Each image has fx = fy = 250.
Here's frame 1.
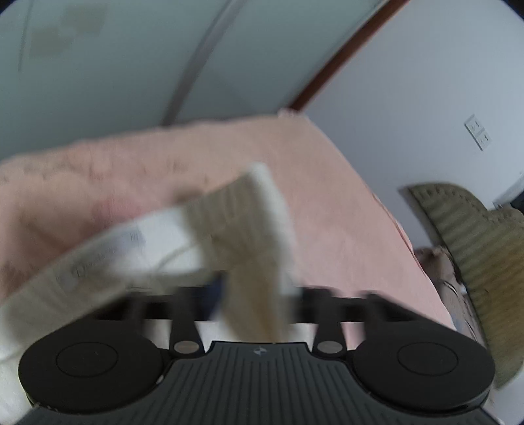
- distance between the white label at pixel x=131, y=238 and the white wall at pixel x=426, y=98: 136.2 cm
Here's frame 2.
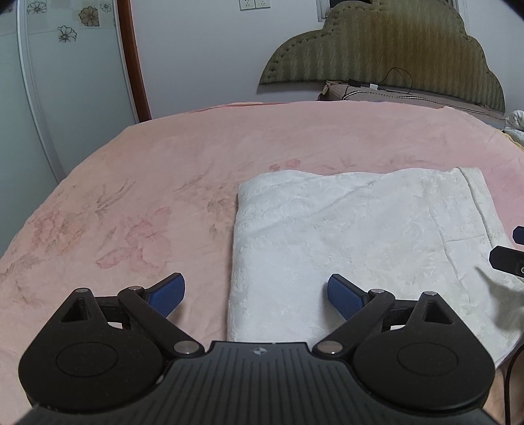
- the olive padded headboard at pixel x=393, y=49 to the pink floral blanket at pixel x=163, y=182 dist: 151.7 cm
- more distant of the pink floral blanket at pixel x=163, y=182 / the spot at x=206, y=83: the spot at x=206, y=83
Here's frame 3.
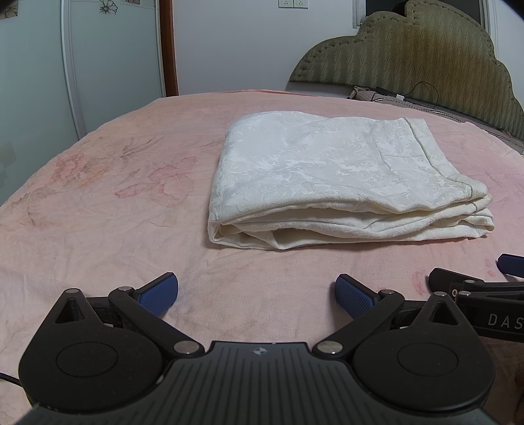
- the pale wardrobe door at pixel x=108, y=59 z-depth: 76.6 cm
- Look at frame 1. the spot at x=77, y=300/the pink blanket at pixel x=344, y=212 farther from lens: the pink blanket at pixel x=344, y=212
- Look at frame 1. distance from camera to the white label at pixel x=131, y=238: 15.7 cm
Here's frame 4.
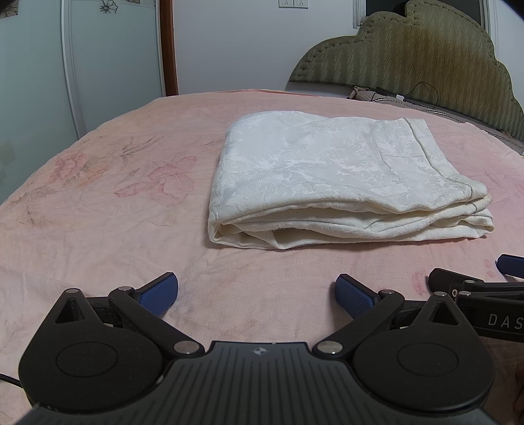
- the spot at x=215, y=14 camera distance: 108.2 cm
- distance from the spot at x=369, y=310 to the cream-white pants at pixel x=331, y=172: 13.8 cm
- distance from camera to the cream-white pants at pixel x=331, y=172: 19.6 cm
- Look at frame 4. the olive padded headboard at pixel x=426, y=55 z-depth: 97.6 cm
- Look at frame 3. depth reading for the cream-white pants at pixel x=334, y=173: 19.6 cm
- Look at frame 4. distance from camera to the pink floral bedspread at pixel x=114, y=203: 21.1 cm
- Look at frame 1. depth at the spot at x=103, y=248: 14.2 cm
